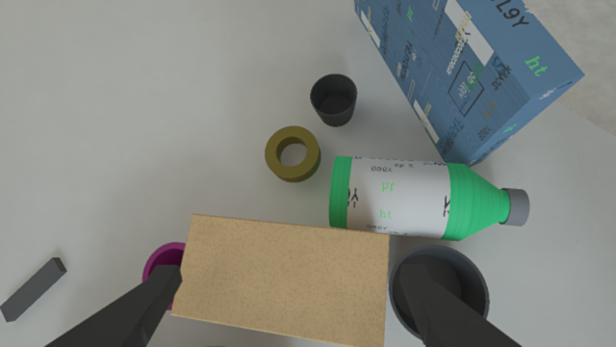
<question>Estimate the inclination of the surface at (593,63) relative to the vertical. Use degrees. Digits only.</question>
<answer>90</answer>
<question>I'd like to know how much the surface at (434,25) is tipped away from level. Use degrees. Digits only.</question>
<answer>90</answer>
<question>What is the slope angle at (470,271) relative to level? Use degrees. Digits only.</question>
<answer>84</answer>
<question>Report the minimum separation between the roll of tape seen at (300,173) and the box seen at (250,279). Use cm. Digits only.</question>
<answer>5.5</answer>
